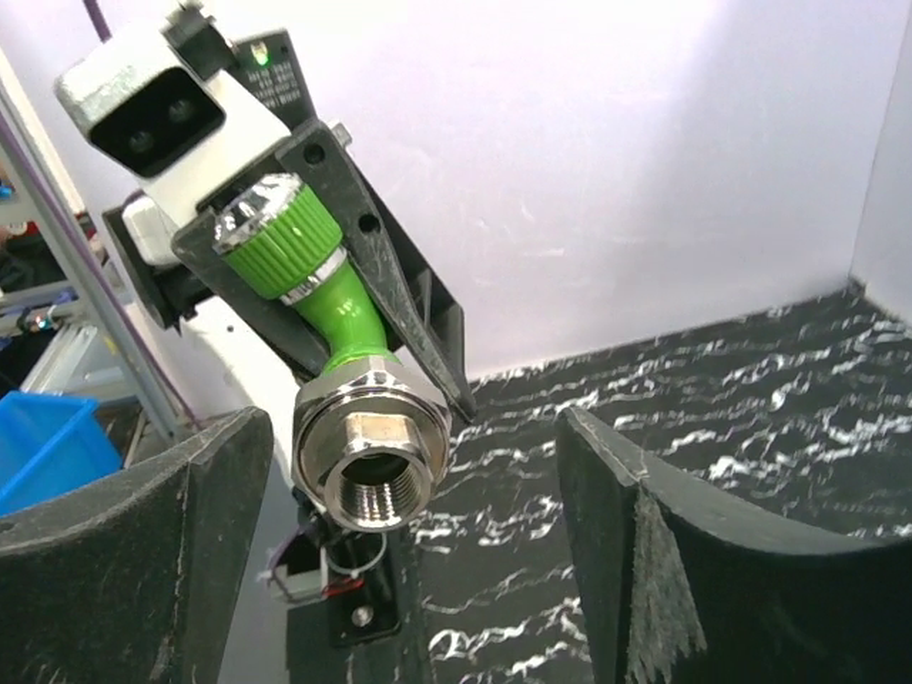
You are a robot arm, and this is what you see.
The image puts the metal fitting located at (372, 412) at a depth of 0.149 metres.
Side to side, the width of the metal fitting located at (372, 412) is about 0.038 metres.
